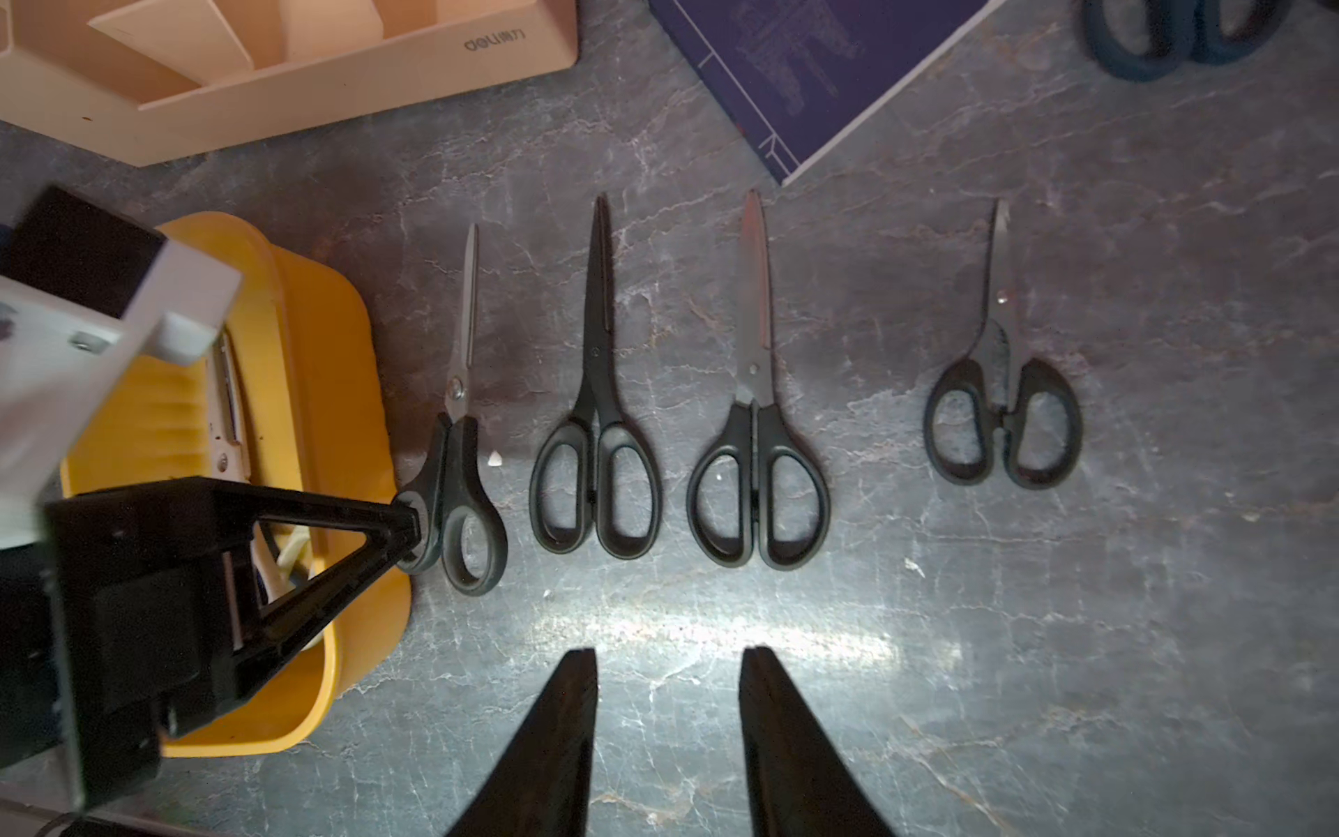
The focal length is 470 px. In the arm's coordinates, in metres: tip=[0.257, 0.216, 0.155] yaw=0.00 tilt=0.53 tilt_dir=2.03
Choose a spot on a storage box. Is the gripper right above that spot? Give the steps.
Storage box: at (267, 74)
Spot straight below the gripper: (737, 524)
Gap right in the picture ≈ -0.235 m
Gap up in the picture ≈ 0.213 m
Picture right, in the arm's axes = (cos(yaw), sin(yaw)) = (cos(0.00), sin(0.00)) = (1.000, 0.000)
Picture up, in the arm's axes = (-sin(yaw), cos(yaw)) = (0.000, 1.000)
Move = gap right × picture right + gap up × picture up = -0.235 × (1.000, 0.000) + 0.213 × (0.000, 1.000) = (-0.235, 0.213) m
New position = tip + move = (0.257, 0.216) + (-0.235, 0.213) = (0.022, 0.429) m
Length of the move = √((-0.235)² + 0.213²) = 0.317 m
Lined up (within 0.02 m)? 0.317 ≥ 0.02, so no
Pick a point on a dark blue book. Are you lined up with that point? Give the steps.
Dark blue book: at (802, 65)
Spot straight below the gripper: (737, 524)
Gap right in the picture ≈ 0.030 m
Gap up in the picture ≈ 0.201 m
Picture right, in the arm's axes = (cos(yaw), sin(yaw)) = (cos(0.00), sin(0.00)) = (1.000, 0.000)
Picture up, in the arm's axes = (-sin(yaw), cos(yaw)) = (0.000, 1.000)
Move = gap right × picture right + gap up × picture up = 0.030 × (1.000, 0.000) + 0.201 × (0.000, 1.000) = (0.030, 0.201) m
New position = tip + move = (0.257, 0.216) + (0.030, 0.201) = (0.287, 0.417) m
Length of the move = √(0.030² + 0.201²) = 0.203 m
Lined up (within 0.02 m)? 0.203 ≥ 0.02, so no
